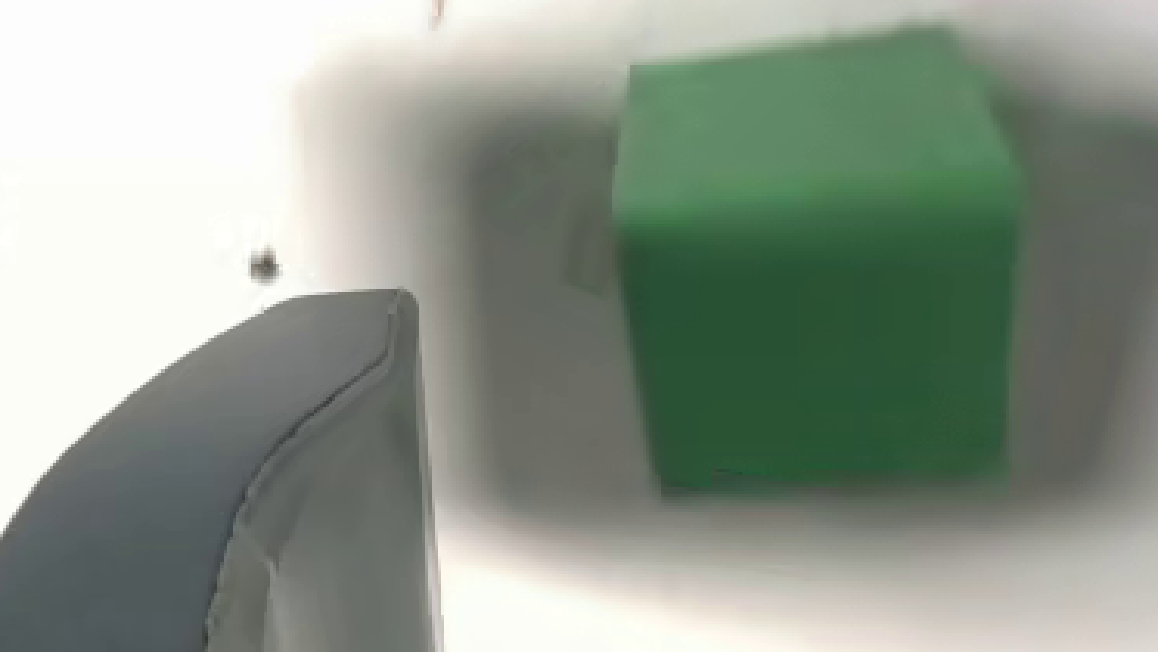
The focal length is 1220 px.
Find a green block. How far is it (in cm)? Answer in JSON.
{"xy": [818, 197], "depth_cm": 12.3}
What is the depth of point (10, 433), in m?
0.222
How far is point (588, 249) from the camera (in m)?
0.175
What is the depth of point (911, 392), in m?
0.131
